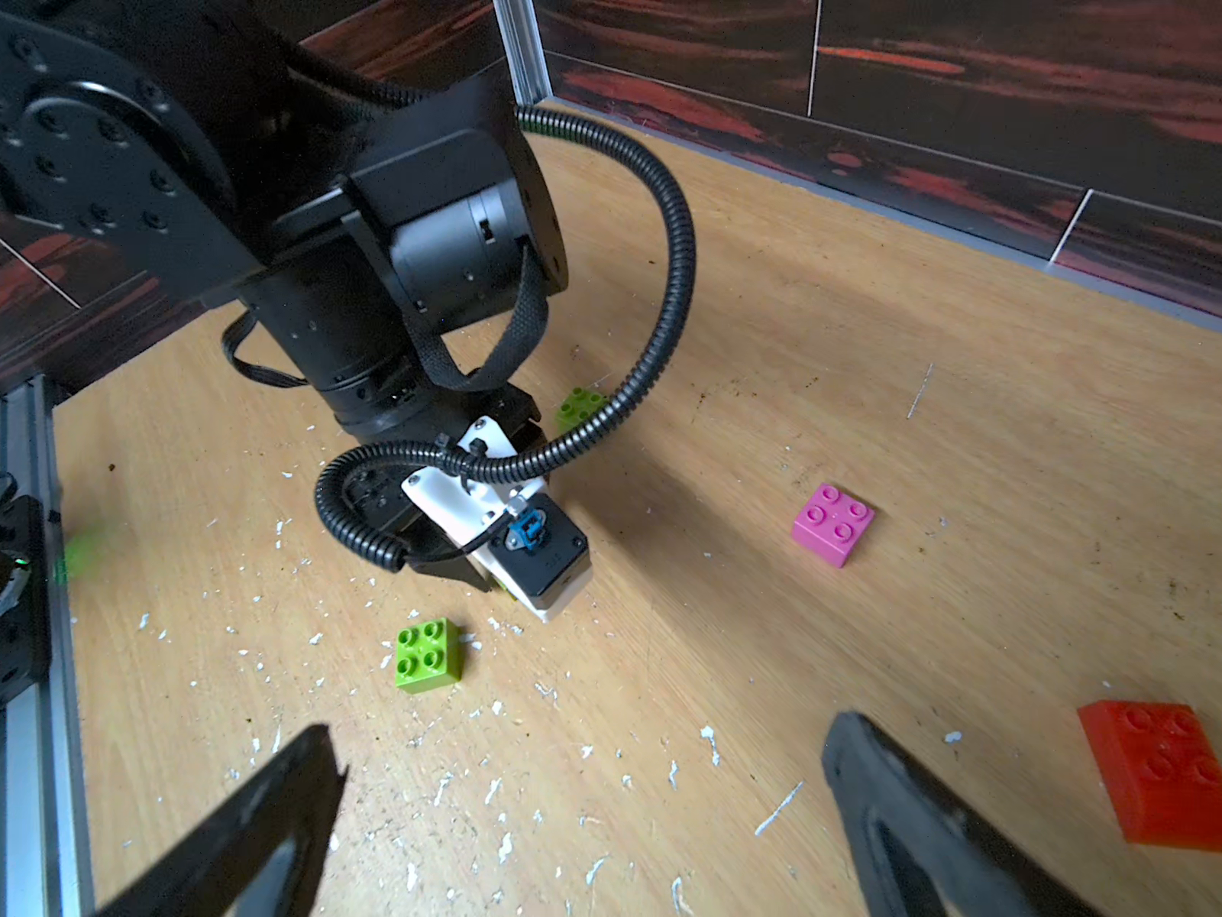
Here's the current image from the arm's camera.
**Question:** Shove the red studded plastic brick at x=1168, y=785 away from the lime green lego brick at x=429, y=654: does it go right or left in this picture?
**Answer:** Right.

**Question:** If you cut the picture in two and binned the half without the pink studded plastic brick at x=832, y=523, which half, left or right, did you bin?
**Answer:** Left.

